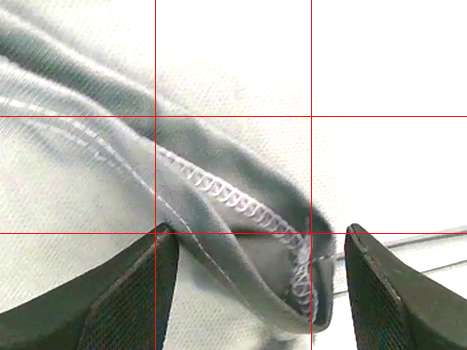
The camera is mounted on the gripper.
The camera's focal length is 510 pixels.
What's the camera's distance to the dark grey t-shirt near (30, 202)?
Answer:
I'd estimate 147 mm.
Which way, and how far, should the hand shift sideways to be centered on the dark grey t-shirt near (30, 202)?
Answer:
Something like 66 mm left.
